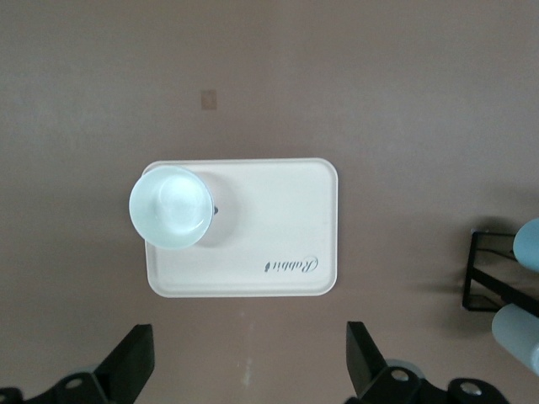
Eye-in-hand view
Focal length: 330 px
<question>Find the left/right offset of the light blue cup at pixel x=526, y=239 relative to the tips of the gripper. I need it in centimeters.</question>
<answer>right: 33.7 centimetres</answer>
<question>Report the distance the light blue cup at pixel x=526, y=239 lies ahead of the fingertips along the gripper's heading. I need it in centimeters.</question>
<answer>25.2 centimetres</answer>
